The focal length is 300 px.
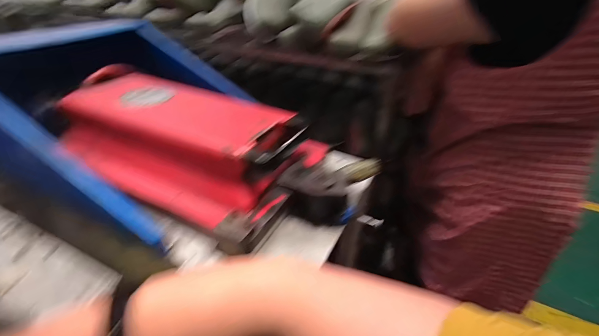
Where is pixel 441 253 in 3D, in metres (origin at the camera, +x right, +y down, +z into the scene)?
(0.329, 0.198, 0.695)

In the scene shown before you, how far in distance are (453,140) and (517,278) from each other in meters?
0.319

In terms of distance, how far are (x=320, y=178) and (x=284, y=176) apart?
61mm

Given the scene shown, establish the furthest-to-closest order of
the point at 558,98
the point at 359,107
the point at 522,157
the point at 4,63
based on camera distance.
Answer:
1. the point at 4,63
2. the point at 359,107
3. the point at 522,157
4. the point at 558,98

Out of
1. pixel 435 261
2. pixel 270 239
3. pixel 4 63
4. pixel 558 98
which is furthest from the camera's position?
pixel 4 63

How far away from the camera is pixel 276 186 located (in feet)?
1.599

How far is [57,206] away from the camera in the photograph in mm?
552

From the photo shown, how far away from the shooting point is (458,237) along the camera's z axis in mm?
643

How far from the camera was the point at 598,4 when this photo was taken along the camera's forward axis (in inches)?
13.99

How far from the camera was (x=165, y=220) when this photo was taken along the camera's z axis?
0.489m

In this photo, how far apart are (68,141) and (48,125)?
0.179 feet

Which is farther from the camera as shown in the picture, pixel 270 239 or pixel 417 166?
pixel 417 166

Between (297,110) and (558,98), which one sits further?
(297,110)

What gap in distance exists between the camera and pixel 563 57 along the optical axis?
0.501 meters

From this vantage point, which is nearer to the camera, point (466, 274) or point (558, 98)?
point (558, 98)

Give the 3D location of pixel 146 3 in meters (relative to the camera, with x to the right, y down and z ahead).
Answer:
(-0.380, -0.408, 0.739)

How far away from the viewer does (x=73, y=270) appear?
0.416 metres

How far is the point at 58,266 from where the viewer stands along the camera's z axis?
16.51 inches

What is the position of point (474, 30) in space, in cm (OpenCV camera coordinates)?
(30.4, -23.9, 51.4)

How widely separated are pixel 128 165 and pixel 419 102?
598 mm

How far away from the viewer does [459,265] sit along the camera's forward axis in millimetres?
675

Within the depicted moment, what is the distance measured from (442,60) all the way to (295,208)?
43.5cm

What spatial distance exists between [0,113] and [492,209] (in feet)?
2.808
